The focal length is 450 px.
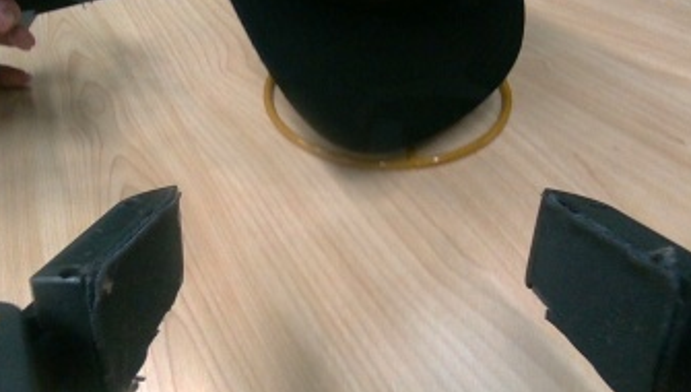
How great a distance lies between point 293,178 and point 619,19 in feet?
1.005

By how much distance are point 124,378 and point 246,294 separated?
0.417 feet

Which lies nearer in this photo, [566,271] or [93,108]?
[566,271]

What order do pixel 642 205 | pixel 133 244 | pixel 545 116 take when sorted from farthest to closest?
pixel 545 116, pixel 642 205, pixel 133 244

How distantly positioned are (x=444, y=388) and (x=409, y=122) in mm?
125

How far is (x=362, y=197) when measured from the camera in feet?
0.773

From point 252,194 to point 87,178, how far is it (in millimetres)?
98

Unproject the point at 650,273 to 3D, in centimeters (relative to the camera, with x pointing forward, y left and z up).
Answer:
(7.0, -4.5, -1.1)

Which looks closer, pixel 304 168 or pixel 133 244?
pixel 133 244

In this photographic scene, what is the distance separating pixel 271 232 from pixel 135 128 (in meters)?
0.128

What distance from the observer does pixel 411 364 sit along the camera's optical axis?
17.5 cm

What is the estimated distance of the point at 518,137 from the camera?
269mm

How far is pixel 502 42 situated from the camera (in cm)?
26.5

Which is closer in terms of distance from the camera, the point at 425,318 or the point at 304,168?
the point at 425,318

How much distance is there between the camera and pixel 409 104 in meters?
0.231

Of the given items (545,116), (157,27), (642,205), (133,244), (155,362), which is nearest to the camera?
(133,244)

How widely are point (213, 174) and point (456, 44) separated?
0.152m

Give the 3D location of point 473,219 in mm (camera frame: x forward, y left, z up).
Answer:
(226, -62, -12)

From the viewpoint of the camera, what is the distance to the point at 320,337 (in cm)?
18.2

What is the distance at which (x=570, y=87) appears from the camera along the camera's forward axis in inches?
12.00

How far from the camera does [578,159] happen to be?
256 mm

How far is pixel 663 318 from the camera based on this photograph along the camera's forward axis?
0.223ft

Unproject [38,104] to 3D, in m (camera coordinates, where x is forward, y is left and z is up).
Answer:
(0.296, 0.215, 0.064)
